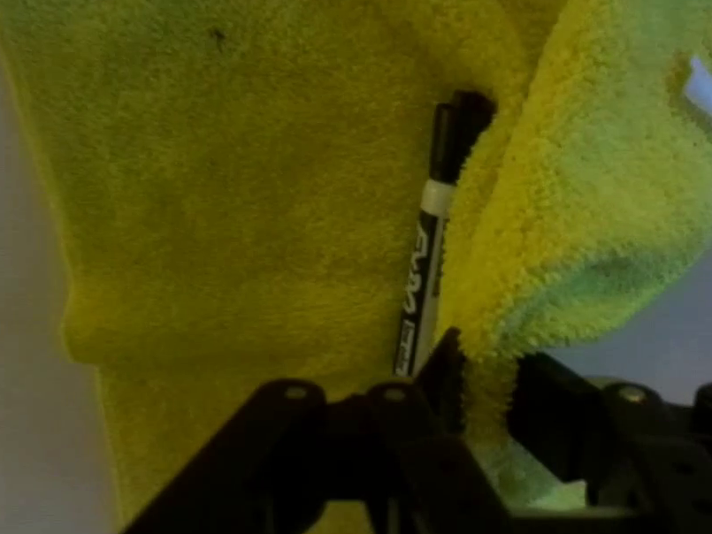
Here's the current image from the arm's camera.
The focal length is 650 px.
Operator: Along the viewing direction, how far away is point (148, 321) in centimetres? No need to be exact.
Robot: Maybe 26 centimeters.
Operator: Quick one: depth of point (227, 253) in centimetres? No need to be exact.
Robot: Somewhere near 24 centimeters.
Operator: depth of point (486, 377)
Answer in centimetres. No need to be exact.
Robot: Roughly 15 centimeters.
